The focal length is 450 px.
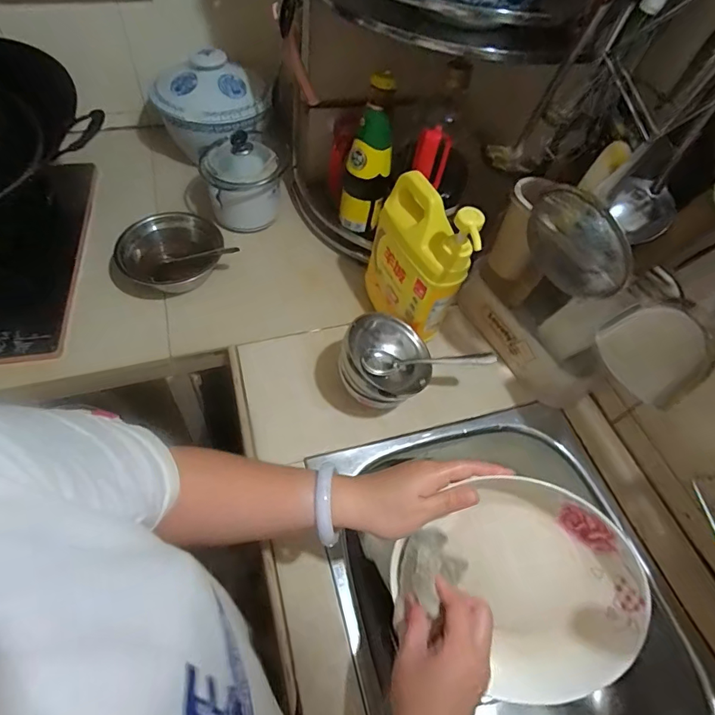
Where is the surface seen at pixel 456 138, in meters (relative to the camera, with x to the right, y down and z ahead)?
(0.140, -0.315, 0.630)

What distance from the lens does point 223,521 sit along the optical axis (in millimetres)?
387

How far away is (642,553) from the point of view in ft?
1.840

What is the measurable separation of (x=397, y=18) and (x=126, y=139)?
711 mm

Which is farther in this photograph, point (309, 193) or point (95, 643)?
point (309, 193)

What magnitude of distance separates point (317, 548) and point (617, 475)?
1.312 feet

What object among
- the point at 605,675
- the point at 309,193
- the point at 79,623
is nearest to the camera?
the point at 79,623

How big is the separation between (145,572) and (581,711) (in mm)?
579

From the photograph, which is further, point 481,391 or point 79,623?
point 481,391

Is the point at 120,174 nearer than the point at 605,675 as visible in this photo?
No

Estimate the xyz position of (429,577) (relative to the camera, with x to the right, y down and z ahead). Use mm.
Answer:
(60, 187, 402)

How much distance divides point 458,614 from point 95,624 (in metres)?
0.272

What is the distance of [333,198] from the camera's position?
863 mm

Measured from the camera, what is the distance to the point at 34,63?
62.0 centimetres

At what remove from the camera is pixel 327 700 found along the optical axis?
0.444 meters

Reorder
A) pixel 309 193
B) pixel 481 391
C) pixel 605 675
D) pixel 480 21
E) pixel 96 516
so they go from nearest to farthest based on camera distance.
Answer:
pixel 96 516 < pixel 605 675 < pixel 480 21 < pixel 481 391 < pixel 309 193

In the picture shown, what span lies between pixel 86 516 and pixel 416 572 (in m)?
0.271

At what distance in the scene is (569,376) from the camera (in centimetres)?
61.8

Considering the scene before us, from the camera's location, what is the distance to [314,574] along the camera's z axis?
1.651ft

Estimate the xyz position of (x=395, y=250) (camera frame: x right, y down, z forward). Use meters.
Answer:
(0.050, -0.143, 0.587)

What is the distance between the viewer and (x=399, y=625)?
1.356 ft

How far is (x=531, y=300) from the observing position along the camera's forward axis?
0.614 m

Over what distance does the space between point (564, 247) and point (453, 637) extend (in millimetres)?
406
